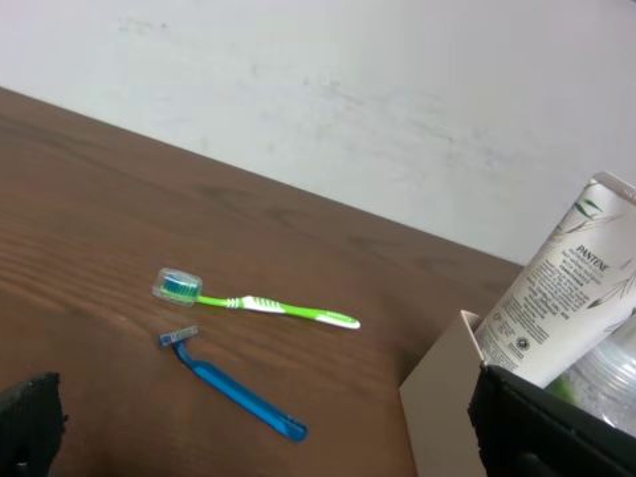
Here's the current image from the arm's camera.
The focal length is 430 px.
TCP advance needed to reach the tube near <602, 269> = 12.9 centimeters
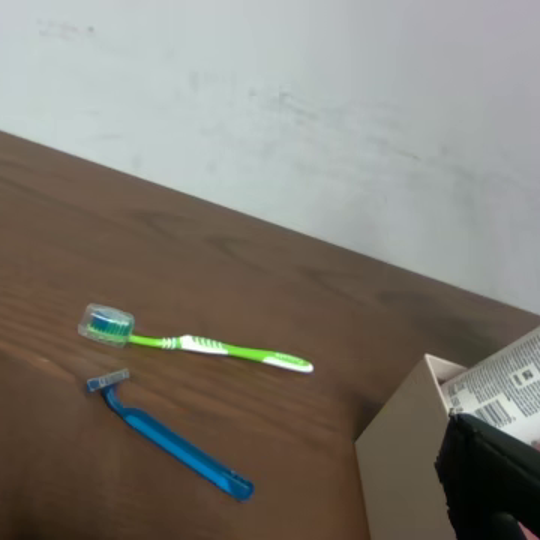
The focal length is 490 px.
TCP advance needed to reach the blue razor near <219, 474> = 13.0 centimeters
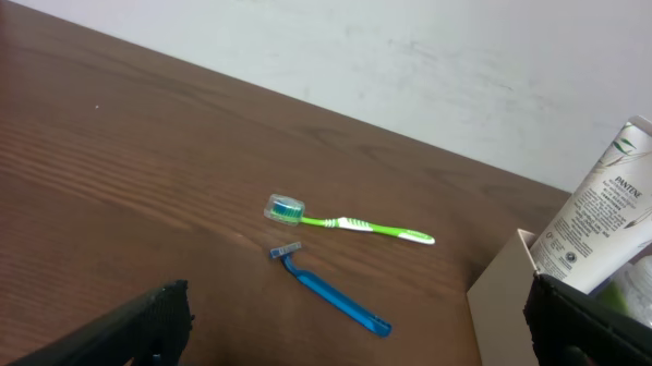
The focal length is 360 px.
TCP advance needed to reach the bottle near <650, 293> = 10.9 centimeters
